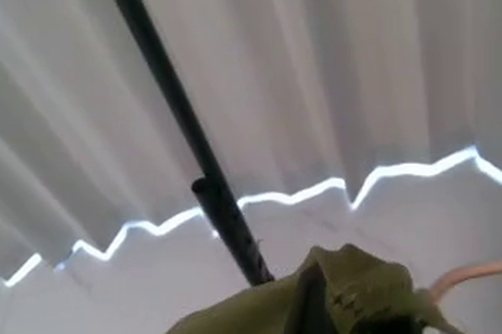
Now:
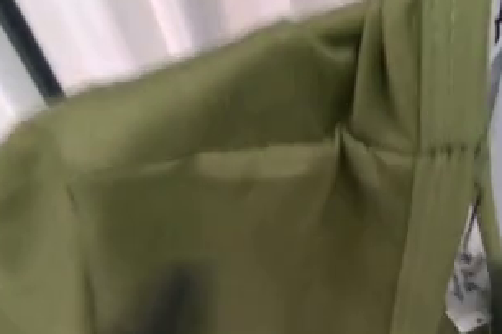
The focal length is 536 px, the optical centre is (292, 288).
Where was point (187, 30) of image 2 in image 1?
[304, 18]
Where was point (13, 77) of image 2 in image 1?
[137, 70]
